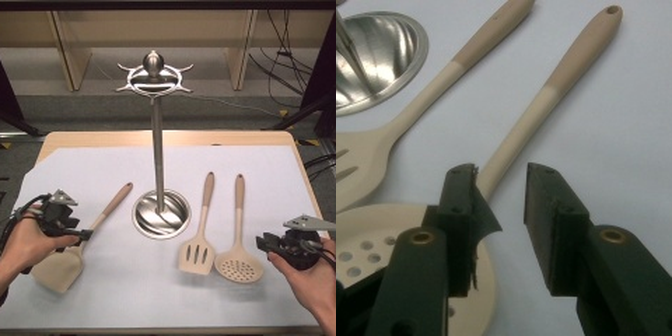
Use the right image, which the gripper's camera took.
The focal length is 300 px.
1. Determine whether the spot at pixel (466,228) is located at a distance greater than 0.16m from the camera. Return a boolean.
false
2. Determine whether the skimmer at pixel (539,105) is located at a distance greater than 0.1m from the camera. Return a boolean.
true
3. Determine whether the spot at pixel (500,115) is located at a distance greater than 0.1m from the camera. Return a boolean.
true
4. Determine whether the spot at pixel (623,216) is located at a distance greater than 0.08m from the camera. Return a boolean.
true
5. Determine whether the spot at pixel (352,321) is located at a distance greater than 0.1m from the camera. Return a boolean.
false
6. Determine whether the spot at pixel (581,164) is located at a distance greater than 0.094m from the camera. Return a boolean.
true
